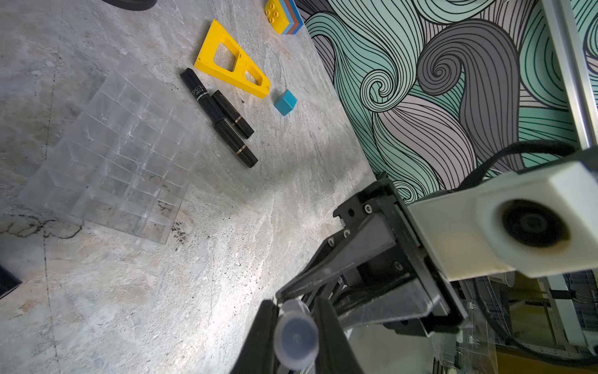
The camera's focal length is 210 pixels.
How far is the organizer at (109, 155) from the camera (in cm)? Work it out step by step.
True size ≈ 17.6 cm
Edges: (89, 221), (181, 99)
Size in the image = √((181 − 89)² + (221 − 99)²) = 153 px
Distance from the camera = focal length × true size / size in the image = 210 × 17.6 / 153 = 24.2 cm
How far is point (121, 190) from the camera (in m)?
0.229
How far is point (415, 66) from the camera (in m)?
0.542
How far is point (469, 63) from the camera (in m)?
0.486
